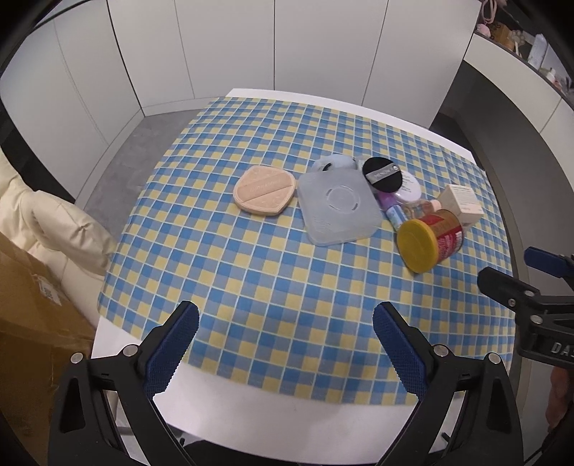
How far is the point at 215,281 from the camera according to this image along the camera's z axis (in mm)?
205

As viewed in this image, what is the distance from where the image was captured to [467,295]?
7.94 inches

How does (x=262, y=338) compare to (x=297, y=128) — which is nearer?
(x=262, y=338)

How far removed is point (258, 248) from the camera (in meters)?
0.22

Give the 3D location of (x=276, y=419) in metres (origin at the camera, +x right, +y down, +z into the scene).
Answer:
(-0.008, 0.160, 0.152)

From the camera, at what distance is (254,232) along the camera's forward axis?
229 millimetres

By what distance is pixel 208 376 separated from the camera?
0.17 m

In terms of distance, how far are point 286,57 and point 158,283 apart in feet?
3.55

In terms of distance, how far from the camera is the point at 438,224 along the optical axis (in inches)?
7.06

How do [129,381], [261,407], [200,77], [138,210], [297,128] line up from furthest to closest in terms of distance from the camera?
[200,77] > [297,128] > [138,210] > [261,407] > [129,381]

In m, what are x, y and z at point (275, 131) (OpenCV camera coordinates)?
(-0.015, -0.167, 0.302)

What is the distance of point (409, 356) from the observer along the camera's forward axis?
0.224 ft

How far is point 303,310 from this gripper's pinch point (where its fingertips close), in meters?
0.07

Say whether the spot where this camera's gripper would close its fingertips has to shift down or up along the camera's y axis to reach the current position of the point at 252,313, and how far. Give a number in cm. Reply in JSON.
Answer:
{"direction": "down", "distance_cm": 3.1}

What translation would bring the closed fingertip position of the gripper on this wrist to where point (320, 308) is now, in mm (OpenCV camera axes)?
(33, 27, 67)

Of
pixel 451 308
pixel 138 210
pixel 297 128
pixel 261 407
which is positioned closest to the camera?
pixel 261 407

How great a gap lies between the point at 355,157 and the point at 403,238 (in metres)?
0.14

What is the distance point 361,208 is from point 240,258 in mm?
133

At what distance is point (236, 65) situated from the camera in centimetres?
82.0

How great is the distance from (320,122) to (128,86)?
53.00 inches

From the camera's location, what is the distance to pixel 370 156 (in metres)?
0.28

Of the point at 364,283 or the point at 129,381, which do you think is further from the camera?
the point at 364,283

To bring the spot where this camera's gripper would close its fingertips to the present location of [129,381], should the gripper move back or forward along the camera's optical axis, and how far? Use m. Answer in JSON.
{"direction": "back", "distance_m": 0.084}

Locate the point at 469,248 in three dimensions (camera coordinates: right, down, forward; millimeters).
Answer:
(257, 9, 229)

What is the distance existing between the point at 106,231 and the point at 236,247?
0.19 metres

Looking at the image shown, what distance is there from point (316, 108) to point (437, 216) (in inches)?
10.83

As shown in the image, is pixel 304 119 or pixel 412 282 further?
pixel 304 119
